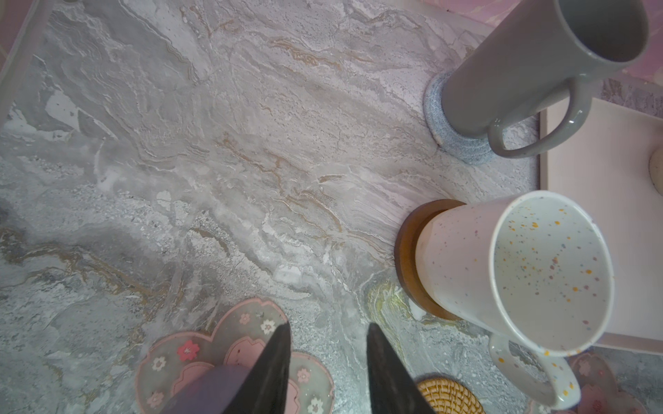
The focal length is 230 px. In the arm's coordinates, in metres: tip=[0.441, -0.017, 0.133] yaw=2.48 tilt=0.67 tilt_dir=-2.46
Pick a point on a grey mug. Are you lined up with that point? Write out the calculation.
Grey mug: at (558, 45)
Where the gripper would land if lowered straight down: (303, 288)
Offset right in the picture: about 0.154 m
Offset up in the picture: about 0.155 m
Picture right, in the arm's axes = (cos(yaw), sin(yaw)) = (cos(2.48), sin(2.48)) = (-0.789, 0.614)
Picture up, in the arm's axes = (-sin(yaw), cos(yaw)) = (-0.614, -0.789)
Move = offset right * picture right + offset up * picture up = 0.154 * (-0.789, 0.614) + 0.155 * (-0.614, -0.789) = (-0.217, -0.028) m
New position = tip + move = (0.441, -0.017) + (-0.217, -0.028) = (0.224, -0.045) m
Distance to move = sqrt((-0.217)^2 + (-0.028)^2) = 0.219 m
Lined up (within 0.02 m)? 0.219 >= 0.02, so no
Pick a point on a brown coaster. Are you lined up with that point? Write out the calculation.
Brown coaster: at (431, 209)
Where the gripper would land if lowered straight down: (303, 288)
Offset right in the picture: about 0.125 m
Offset up in the picture: about 0.069 m
Picture right, in the arm's axes = (cos(yaw), sin(yaw)) = (cos(2.48), sin(2.48)) = (-0.789, 0.614)
Picture up, in the arm's axes = (-sin(yaw), cos(yaw)) = (-0.614, -0.789)
Move = offset right * picture right + offset up * picture up = 0.125 * (-0.789, 0.614) + 0.069 * (-0.614, -0.789) = (-0.141, 0.022) m
New position = tip + move = (0.441, -0.017) + (-0.141, 0.022) = (0.300, 0.005) m
Distance to move = sqrt((-0.141)^2 + 0.022^2) = 0.143 m
Lined up (within 0.02 m)? 0.143 >= 0.02, so no
